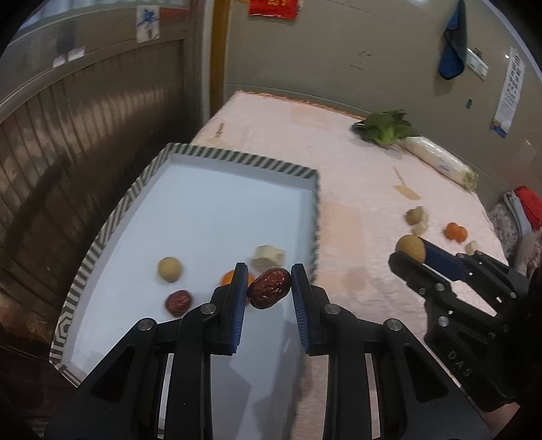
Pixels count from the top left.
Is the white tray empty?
No, it holds several small items.

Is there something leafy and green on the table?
Yes, near the back.

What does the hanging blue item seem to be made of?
It seems to be made of fabric.

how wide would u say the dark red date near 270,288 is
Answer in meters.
0.018 meters

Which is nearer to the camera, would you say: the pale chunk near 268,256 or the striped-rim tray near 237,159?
The pale chunk

